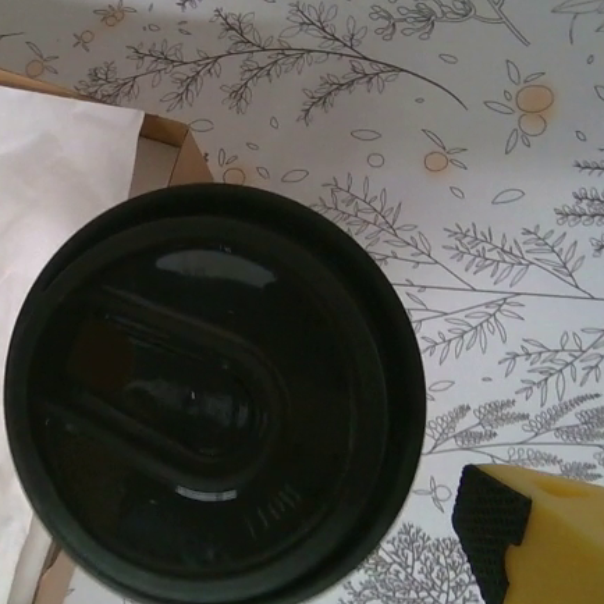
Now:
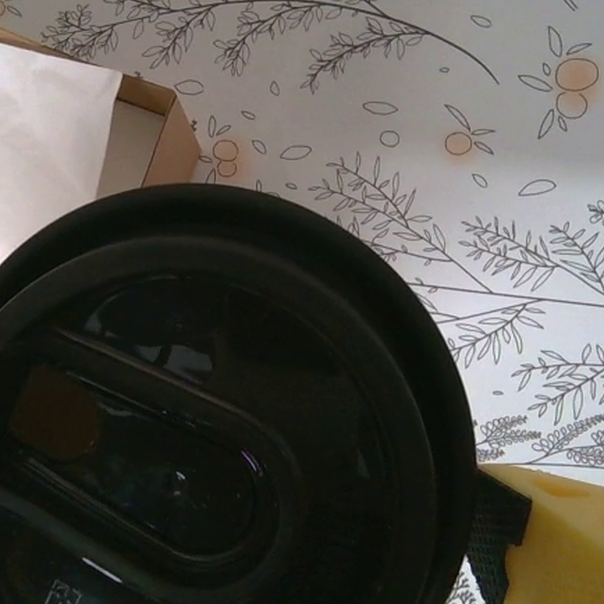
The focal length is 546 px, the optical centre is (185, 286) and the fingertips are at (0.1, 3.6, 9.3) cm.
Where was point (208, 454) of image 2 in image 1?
[216, 378]
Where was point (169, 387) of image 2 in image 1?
[184, 326]
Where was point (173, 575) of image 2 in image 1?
[190, 469]
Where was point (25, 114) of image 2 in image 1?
[66, 149]
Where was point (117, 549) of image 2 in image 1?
[149, 450]
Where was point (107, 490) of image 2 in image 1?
[141, 409]
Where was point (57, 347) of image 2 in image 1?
[104, 300]
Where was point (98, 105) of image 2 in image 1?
[125, 138]
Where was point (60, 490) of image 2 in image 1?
[104, 410]
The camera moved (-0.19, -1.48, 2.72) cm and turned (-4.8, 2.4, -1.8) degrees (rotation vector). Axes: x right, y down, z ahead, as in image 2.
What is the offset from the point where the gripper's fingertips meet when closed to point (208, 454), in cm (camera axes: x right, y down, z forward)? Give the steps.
Match in image 1: (216, 378)
Lens distortion: small
Without the rotation = (216, 378) rotated by (4.8, -2.4, 1.8) degrees = (191, 332)
Parallax in y = 332 - 454 = -122 px
Pixels from centre = 332 - 286 = 46 px
Depth = (focal length * move down - pixels from centre * move ahead) / parallax = (546 * (-1.48) - 46 * 2.72) / (-122) = (-808.08 - 125.12) / (-122) = -933.2 / (-122) = 7.6 cm
Right of the camera = (x - centre x) * depth / focal length = (208 - 185) * 7.6 / 546 = 0.3 cm
Down from the camera = (y - centre y) * depth / focal length = (454 - 286) * 7.6 / 546 = 2.3 cm
Offset = (right, down, depth) - fingertips = (0.3, 2.3, 7.6) - (0.1, 3.6, 9.3) = (0.2, -1.3, -1.7) cm
Between the fingers? maybe
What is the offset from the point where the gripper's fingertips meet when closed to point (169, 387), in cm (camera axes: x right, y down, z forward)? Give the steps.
Match in image 1: (184, 326)
Lens distortion: small
Without the rotation = (184, 326) rotated by (4.8, -2.4, 1.8) degrees = (161, 280)
Parallax in y = 280 - 387 = -107 px
Pixels from centre = 280 - 286 = -6 px
Depth = (focal length * move down - pixels from centre * move ahead) / parallax = (546 * (-1.48) - (-6) * 2.72) / (-107) = (-808.08 - (-16.32)) / (-107) = -791.76 / (-107) = 7.4 cm
Right of the camera = (x - centre x) * depth / focal length = (169 - 185) * 7.4 / 546 = -0.2 cm
Down from the camera = (y - centre y) * depth / focal length = (387 - 286) * 7.4 / 546 = 1.4 cm
Offset = (right, down, depth) - fingertips = (-0.2, 1.4, 7.4) - (0.1, 3.6, 9.3) = (-0.3, -2.2, -1.9) cm
Between the fingers? no
